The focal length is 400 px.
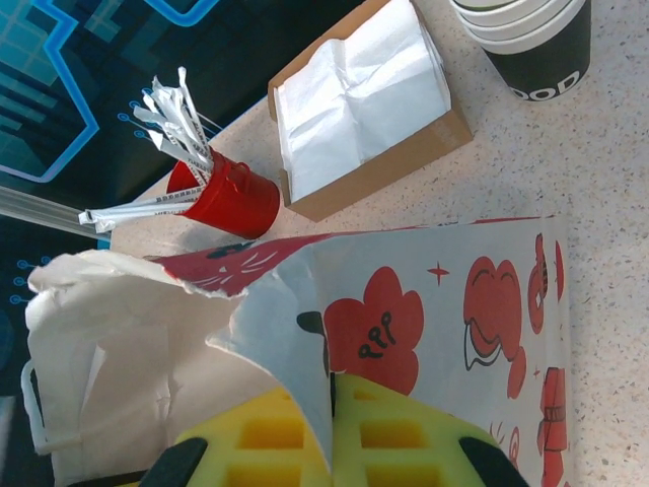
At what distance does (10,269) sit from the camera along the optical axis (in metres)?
0.764

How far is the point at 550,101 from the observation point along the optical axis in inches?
14.10

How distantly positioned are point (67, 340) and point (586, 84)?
41.7 cm

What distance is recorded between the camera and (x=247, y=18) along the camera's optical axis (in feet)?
1.784

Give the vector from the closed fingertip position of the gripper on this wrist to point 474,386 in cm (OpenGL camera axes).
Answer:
(5.6, -1.9, -6.1)

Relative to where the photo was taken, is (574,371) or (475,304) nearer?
(475,304)

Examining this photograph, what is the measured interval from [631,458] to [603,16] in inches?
14.10

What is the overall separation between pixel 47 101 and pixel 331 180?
507 mm

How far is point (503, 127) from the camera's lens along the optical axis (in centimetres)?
37.9

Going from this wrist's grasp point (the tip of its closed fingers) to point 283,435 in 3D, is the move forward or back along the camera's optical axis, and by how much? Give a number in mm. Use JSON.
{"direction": "back", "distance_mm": 23}

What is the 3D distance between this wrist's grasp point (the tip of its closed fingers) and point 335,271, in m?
0.029

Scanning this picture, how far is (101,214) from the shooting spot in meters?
0.434

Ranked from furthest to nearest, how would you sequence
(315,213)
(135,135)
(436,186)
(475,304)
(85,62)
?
(135,135), (85,62), (315,213), (436,186), (475,304)

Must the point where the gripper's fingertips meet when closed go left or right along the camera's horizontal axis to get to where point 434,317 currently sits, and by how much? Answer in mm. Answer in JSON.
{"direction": "right", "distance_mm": 35}

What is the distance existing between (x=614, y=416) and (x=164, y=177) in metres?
0.773

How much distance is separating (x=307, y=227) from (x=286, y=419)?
1.434 ft

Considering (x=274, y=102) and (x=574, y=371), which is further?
(x=274, y=102)

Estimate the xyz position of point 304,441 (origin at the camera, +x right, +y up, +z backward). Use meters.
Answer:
(-0.003, -0.032, -0.064)

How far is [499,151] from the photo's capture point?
1.231 ft

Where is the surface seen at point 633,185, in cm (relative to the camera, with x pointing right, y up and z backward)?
(23.6, 4.8, -30.2)

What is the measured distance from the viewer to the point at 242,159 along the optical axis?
2.072ft

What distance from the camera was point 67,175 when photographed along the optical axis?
77.5cm

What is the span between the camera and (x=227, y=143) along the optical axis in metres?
0.673

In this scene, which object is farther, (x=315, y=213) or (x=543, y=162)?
(x=315, y=213)

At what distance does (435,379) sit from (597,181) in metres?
0.279

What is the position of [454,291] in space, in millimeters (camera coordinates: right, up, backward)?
(47, -16, -144)

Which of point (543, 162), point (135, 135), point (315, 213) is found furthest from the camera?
point (135, 135)
